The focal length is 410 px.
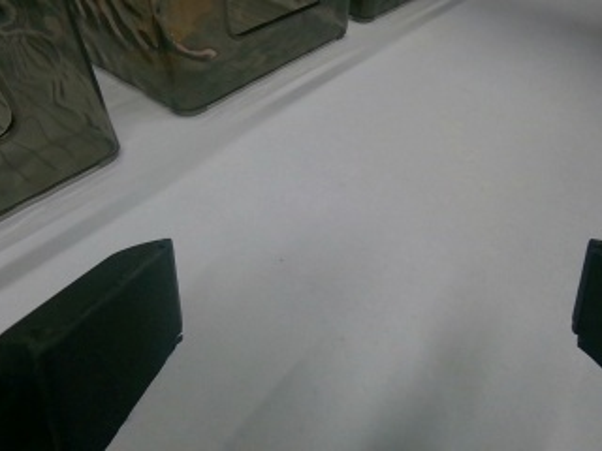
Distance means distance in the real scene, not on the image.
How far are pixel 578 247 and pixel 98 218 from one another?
20.9cm

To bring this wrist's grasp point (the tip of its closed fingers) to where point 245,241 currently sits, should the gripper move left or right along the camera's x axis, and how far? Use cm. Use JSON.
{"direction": "left", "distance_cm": 4.2}

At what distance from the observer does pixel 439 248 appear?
171mm

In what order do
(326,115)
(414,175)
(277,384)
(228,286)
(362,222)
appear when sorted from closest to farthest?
(277,384), (228,286), (362,222), (414,175), (326,115)

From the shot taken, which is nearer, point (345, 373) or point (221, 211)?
point (345, 373)

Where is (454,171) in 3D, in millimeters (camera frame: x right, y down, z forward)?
(79, -28, 204)

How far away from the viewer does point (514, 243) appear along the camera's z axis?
174 millimetres

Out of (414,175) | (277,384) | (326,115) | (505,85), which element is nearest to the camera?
(277,384)

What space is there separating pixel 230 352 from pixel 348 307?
0.146 feet

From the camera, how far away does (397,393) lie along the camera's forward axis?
0.428ft

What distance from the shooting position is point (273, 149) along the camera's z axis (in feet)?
0.687

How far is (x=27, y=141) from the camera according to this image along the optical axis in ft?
0.536

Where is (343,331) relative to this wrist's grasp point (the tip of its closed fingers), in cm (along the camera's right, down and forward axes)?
(-0.5, 3.0, 3.2)

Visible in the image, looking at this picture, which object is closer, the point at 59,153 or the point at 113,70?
the point at 59,153

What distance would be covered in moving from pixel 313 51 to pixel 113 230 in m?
0.181

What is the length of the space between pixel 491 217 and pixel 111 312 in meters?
0.167

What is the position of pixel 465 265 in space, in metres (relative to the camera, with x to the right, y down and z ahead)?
(0.069, 0.017, 0.165)

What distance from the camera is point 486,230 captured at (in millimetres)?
178

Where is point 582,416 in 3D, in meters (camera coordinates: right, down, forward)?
(0.093, 0.063, 0.126)

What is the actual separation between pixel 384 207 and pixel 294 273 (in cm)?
5.5

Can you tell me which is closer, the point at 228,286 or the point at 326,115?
the point at 228,286

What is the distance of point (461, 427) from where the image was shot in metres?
0.124

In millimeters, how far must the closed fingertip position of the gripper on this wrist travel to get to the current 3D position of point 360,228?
65

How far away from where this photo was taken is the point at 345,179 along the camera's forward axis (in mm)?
197

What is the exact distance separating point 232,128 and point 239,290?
0.099m

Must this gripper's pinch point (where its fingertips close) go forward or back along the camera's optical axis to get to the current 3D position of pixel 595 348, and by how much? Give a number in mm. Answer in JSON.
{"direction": "back", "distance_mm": 38}

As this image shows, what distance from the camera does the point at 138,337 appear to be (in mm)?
75
